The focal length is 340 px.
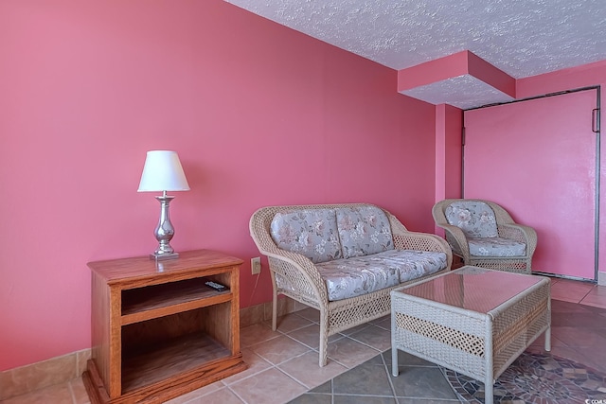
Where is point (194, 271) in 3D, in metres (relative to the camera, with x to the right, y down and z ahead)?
(-0.52, 0.33, 1.66)

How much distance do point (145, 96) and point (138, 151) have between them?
1.04ft

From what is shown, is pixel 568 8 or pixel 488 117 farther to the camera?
pixel 488 117

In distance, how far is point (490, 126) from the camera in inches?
163

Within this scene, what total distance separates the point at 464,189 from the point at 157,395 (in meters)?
4.06

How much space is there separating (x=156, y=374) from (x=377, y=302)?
126 cm

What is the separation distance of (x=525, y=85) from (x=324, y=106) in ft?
8.34

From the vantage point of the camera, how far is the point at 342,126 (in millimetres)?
3047

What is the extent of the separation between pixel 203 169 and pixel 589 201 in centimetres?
378

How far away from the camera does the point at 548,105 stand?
146 inches

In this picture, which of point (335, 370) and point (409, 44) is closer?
point (335, 370)

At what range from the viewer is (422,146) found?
394 cm

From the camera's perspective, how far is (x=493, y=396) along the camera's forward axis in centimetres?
157

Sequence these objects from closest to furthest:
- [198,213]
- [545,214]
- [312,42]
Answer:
1. [198,213]
2. [312,42]
3. [545,214]

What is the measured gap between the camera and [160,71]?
6.57 feet

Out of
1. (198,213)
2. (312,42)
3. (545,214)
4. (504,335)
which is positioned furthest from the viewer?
(545,214)

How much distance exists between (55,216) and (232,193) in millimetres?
994

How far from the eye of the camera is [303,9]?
7.76ft

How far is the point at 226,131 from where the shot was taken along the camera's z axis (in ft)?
7.54

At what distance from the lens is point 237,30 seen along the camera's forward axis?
2.33m

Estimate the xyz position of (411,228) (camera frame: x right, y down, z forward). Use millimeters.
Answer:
(1211, 296, 3836)

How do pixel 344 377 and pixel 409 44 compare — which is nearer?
pixel 344 377

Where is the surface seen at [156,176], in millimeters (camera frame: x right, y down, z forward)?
(-734, -128, 1723)
